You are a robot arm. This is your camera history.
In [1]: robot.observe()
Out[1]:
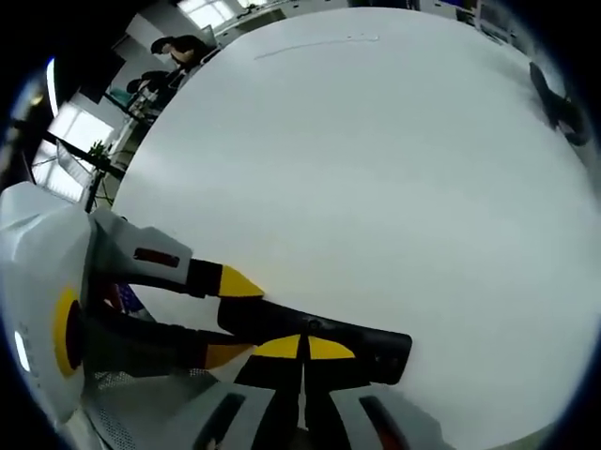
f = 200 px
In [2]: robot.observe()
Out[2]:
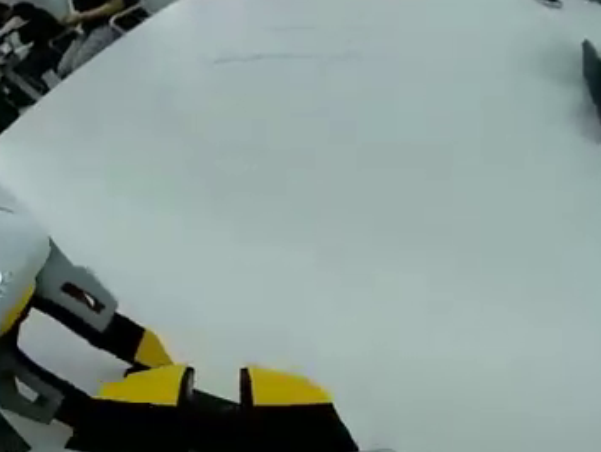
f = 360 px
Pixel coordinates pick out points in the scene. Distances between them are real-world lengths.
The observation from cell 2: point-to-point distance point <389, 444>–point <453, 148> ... 10.1 in.
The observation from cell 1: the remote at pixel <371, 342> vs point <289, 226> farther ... Point <289, 226>.
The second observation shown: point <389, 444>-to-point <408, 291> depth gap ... 2.5 in.
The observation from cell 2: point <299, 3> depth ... 26.4 in.
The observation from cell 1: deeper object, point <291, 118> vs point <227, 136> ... Point <227, 136>.
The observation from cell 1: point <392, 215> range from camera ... 5.4 in.
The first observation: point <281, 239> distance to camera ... 6.5 in.
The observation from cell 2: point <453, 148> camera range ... 12.5 in.
